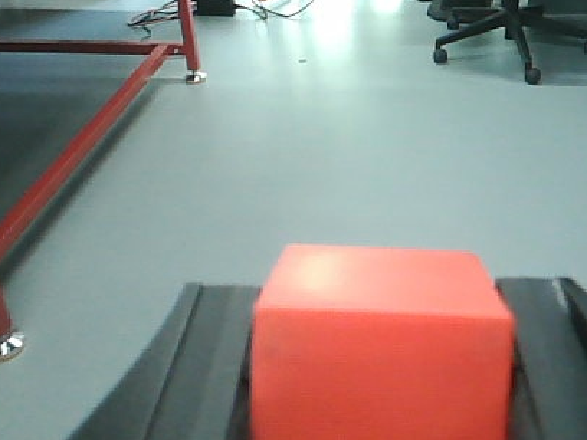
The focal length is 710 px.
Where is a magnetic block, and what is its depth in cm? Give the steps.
Position in the image: (384, 345)
Opposite edges: (252, 373), (510, 373)
Span in pixels = 510 - 252 = 258 px
Actual span ≈ 3.2 cm
Depth = focal length · actual span / span in pixels = 710 · 3.2 / 258 = 8.8 cm
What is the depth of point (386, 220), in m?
1.821
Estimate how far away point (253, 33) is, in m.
3.011
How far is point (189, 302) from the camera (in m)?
0.100
